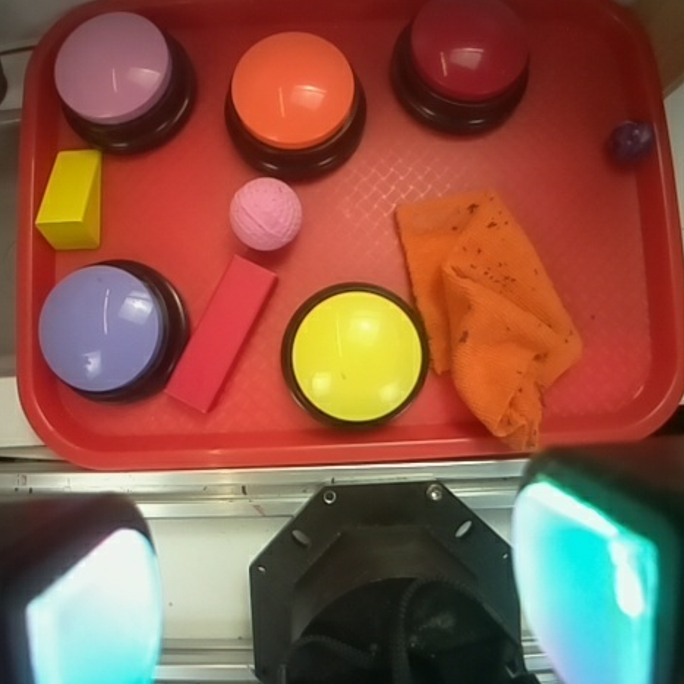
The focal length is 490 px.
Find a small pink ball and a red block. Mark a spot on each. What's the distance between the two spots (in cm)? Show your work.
Small pink ball: pixel (265, 216), depth ≈ 25.9 cm
Red block: pixel (221, 333), depth ≈ 27.6 cm
Gap across the image ≈ 6.8 cm
Depth gap = 27.6 - 25.9 = 1.7 cm
Distance = √(gap across the image² + depth gap²) = √(6.8² + 1.7²) = 7.0 cm
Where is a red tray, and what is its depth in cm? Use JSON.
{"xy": [658, 286], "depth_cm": 29.4}
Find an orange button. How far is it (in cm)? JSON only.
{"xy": [292, 88], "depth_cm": 26.3}
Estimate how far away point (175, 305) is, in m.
0.278
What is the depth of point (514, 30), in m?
0.270
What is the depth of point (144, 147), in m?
0.289
